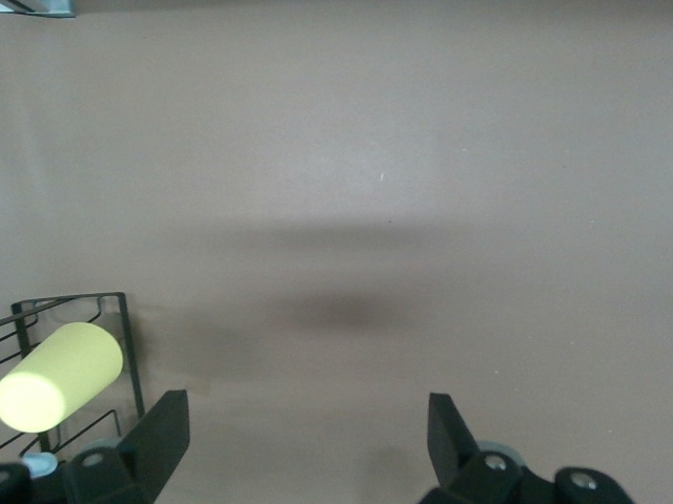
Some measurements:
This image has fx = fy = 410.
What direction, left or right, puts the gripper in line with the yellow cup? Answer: Left.
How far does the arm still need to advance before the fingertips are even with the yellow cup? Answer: About 19.5cm.
